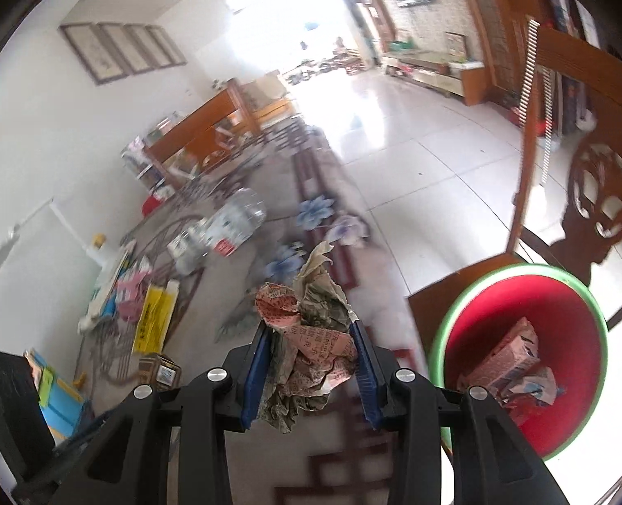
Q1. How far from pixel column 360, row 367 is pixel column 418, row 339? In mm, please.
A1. roughly 137 mm

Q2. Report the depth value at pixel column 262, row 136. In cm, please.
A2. The depth is 68.6 cm.

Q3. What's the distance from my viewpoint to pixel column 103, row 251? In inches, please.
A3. Pixel column 103, row 251 sits about 22.5 in away.

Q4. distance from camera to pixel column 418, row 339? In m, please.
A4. That's 0.198 m.

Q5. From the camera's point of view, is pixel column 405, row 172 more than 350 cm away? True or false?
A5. false

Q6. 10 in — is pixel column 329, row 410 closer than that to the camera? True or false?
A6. true

